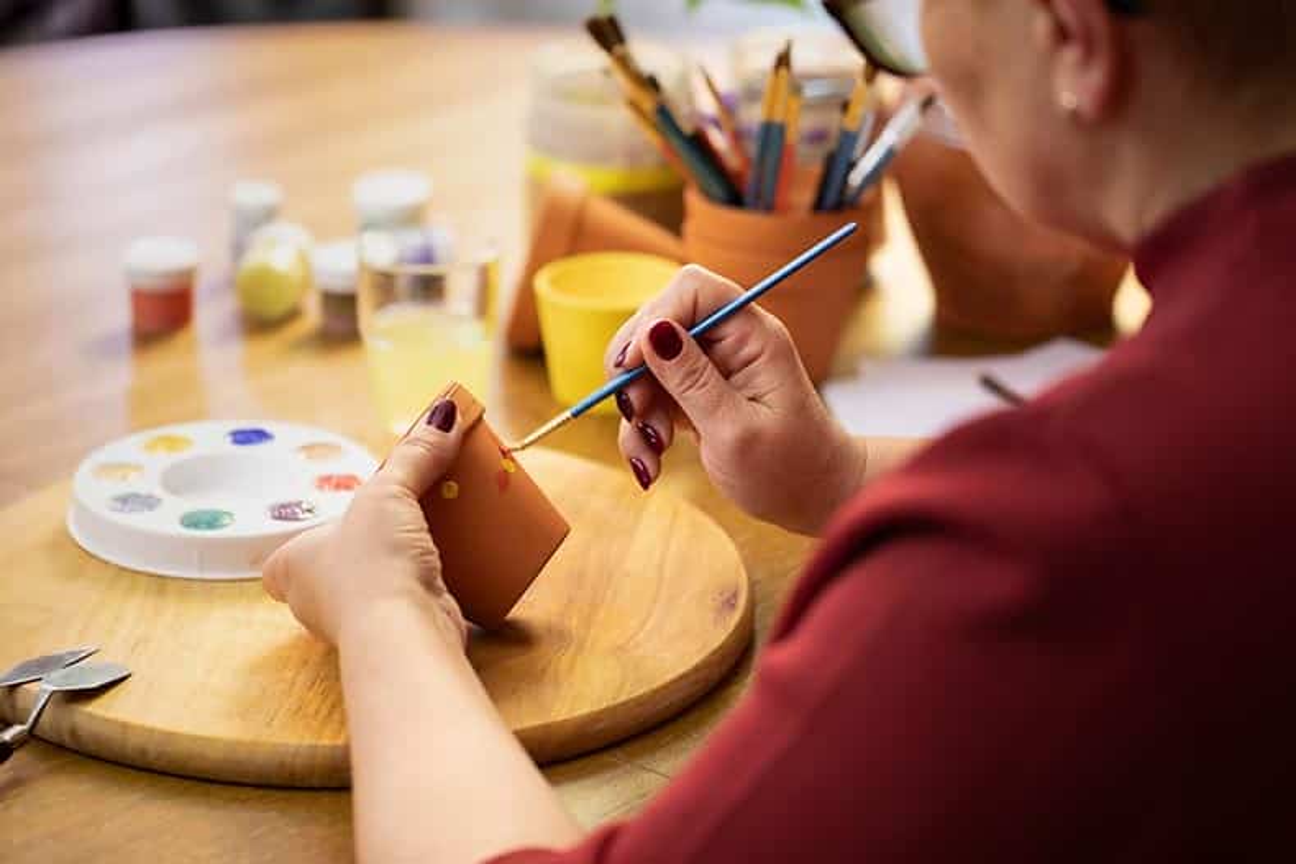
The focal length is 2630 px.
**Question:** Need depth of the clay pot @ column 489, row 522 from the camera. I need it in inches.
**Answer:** 46.7

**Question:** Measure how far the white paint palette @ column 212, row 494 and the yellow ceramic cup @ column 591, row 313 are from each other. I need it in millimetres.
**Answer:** 257

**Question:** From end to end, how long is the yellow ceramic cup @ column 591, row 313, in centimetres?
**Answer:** 8.8

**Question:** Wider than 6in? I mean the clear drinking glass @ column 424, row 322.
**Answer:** Nope

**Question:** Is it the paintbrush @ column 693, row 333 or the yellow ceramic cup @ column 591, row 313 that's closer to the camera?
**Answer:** paintbrush

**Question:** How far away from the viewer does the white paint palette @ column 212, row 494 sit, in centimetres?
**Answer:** 131.7

